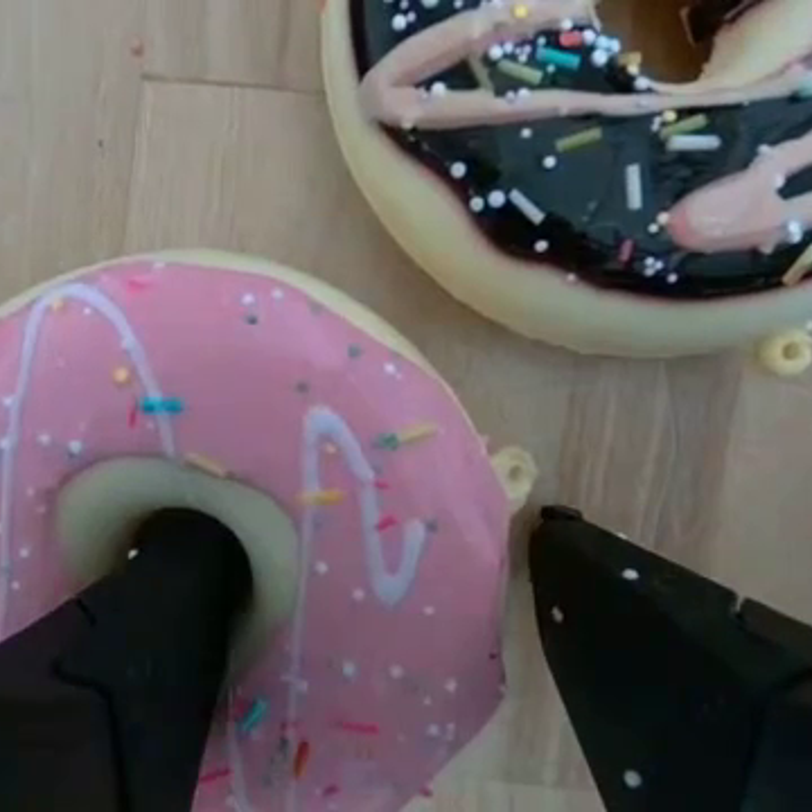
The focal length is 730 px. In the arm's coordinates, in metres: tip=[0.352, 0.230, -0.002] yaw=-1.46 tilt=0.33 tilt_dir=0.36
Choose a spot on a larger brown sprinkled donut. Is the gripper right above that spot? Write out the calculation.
Larger brown sprinkled donut: pixel (668, 159)
Where the gripper would land: (381, 534)
Offset right in the picture ≈ 0.028 m
Offset up in the picture ≈ 0.045 m
Picture right, in the arm's axes = (cos(yaw), sin(yaw)) = (cos(-1.46), sin(-1.46)) = (0.111, -0.994)
Picture up, in the arm's axes = (-sin(yaw), cos(yaw)) = (0.994, 0.111)
Move = offset right × picture right + offset up × picture up = 0.028 × (0.111, -0.994) + 0.045 × (0.994, 0.111) = (0.048, -0.023) m
Goal = tip + move = (0.352, 0.230) + (0.048, -0.023) = (0.400, 0.207) m
Distance to move = √(0.048² + (-0.023)²) = 0.053 m
Lined up (within 0.02 m)? 0.053 ≥ 0.02, so no
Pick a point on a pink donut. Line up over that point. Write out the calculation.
Pink donut: pixel (197, 497)
Where the gripper would land: (381, 534)
Offset right in the picture ≈ -0.020 m
Offset up in the picture ≈ 0.010 m
Picture right, in the arm's axes = (cos(yaw), sin(yaw)) = (cos(-1.46), sin(-1.46)) = (0.111, -0.994)
Picture up, in the arm's axes = (-sin(yaw), cos(yaw)) = (0.994, 0.111)
Move = offset right × picture right + offset up × picture up = -0.020 × (0.111, -0.994) + 0.010 × (0.994, 0.111) = (0.008, 0.021) m
Goal = tip + move = (0.352, 0.230) + (0.008, 0.021) = (0.360, 0.251) m
Distance to move = √(0.008² + 0.021²) = 0.022 m
Lined up before the move (within 0.02 m)? 0.022 ≥ 0.02, so no
